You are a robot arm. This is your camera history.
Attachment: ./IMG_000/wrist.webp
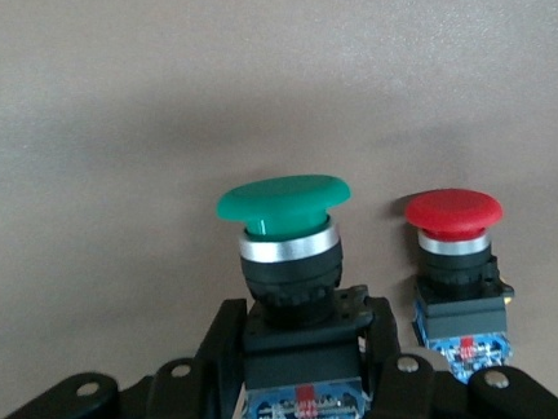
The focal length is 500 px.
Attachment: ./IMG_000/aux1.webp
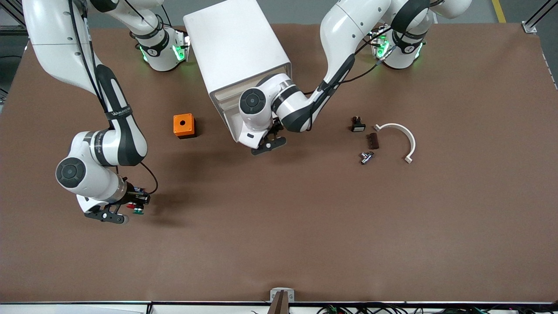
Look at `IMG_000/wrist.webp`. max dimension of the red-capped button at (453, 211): 37 millimetres.
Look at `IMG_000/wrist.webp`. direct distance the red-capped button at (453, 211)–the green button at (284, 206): 84 millimetres.
